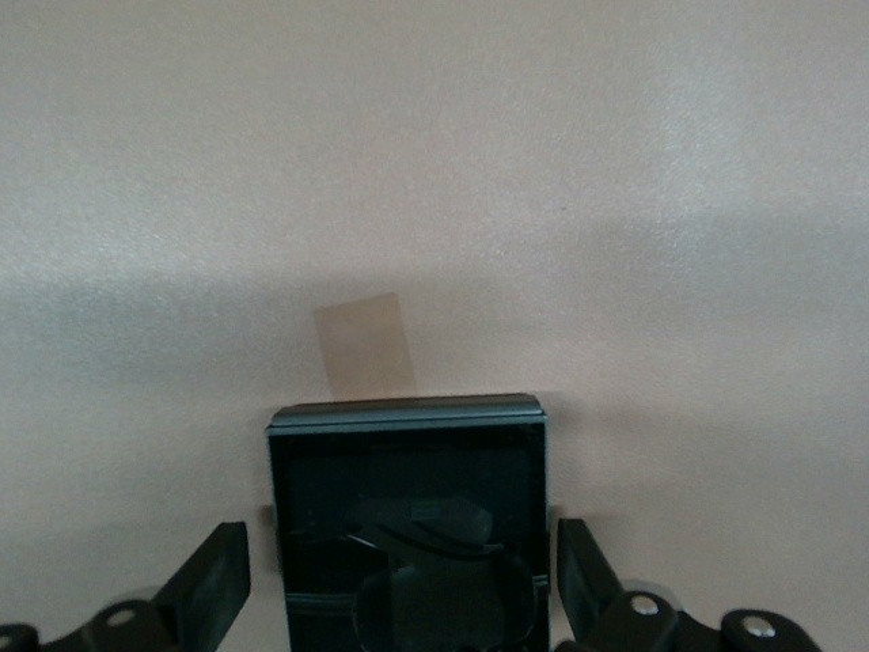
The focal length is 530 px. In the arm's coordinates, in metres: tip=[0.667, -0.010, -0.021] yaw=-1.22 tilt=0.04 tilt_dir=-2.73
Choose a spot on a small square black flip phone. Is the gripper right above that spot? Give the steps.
Small square black flip phone: pixel (408, 523)
Going straight down, the gripper lands at: (405, 530)
Error right in the image ≈ 0.003 m
Error up in the image ≈ 0.017 m
Image right, in the arm's axes = (cos(yaw), sin(yaw)) = (cos(-1.22), sin(-1.22)) = (0.344, -0.939)
Image up, in the arm's axes = (-sin(yaw), cos(yaw)) = (0.939, 0.344)
Move = error right * image right + error up * image up = 0.003 * (0.344, -0.939) + 0.017 * (0.939, 0.344) = (0.017, 0.003) m
New position = tip + move = (0.667, -0.010) + (0.017, 0.003) = (0.684, -0.007) m
Length of the move = sqrt(0.017^2 + 0.003^2) = 0.017 m
Lined up (within 0.02 m)? 0.017 < 0.02, so yes
